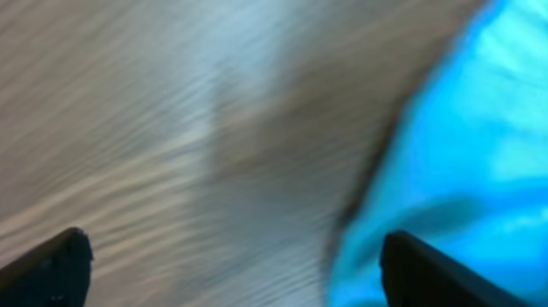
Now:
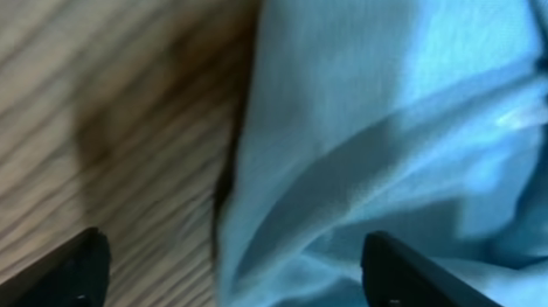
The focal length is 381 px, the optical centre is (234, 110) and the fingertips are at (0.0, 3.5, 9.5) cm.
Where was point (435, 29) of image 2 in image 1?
[513, 147]
